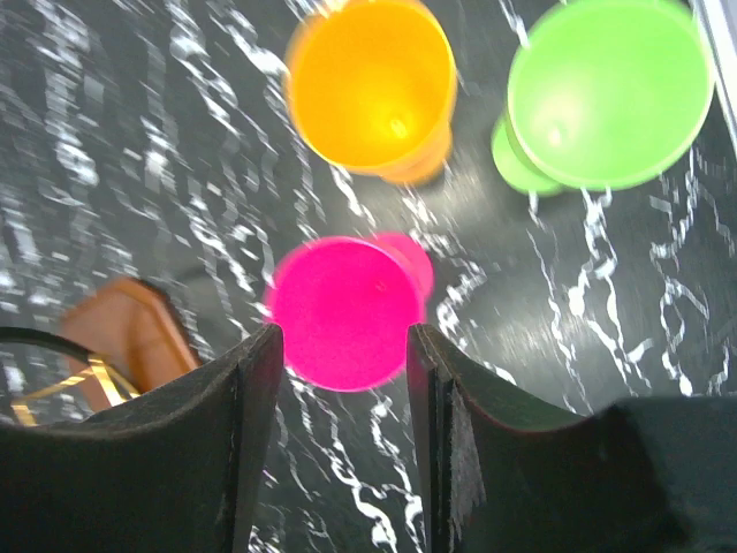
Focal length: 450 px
> distance gripper fingertips→the green bowl near (x=610, y=92) (mm)?
173 mm in a straight line.
